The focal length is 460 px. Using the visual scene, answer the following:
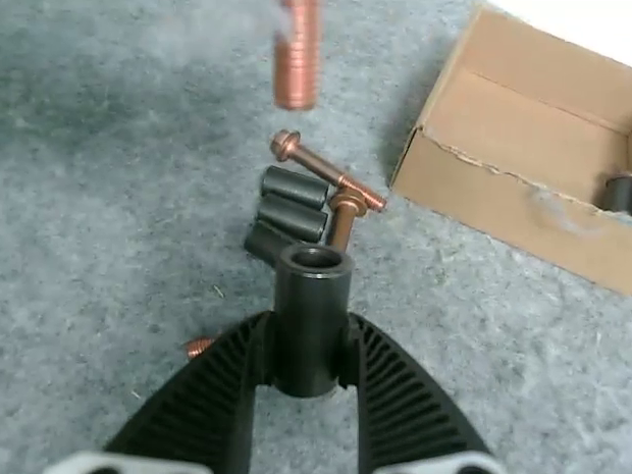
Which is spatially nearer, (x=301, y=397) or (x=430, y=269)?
(x=301, y=397)

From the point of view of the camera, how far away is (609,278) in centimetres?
25.5

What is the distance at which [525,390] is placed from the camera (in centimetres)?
21.8

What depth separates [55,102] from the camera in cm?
27.6

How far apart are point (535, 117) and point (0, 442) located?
364 mm

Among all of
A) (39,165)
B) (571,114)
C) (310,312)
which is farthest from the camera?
(571,114)

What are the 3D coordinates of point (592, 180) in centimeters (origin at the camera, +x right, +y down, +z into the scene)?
(18.9, -3.8, 30.8)

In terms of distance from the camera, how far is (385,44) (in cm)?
36.0

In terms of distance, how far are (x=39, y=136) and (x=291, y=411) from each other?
0.665ft

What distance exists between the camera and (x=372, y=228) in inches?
10.20

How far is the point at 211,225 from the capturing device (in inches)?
9.60

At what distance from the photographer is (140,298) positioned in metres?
0.216

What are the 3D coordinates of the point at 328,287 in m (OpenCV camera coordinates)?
(0.003, 0.013, 0.113)

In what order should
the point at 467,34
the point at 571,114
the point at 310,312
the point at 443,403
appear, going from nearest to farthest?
1. the point at 443,403
2. the point at 310,312
3. the point at 467,34
4. the point at 571,114

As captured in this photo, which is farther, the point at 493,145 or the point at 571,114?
the point at 571,114

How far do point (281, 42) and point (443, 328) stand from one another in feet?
0.580

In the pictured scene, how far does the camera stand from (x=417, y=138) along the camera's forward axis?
0.781 ft

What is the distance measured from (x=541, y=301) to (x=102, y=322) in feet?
0.730

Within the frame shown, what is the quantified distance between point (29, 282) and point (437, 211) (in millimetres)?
214

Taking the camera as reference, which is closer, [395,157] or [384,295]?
[384,295]

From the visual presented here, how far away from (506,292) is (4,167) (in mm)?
275

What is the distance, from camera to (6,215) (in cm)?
23.1

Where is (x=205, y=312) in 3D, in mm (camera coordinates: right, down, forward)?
(-52, 35, 217)
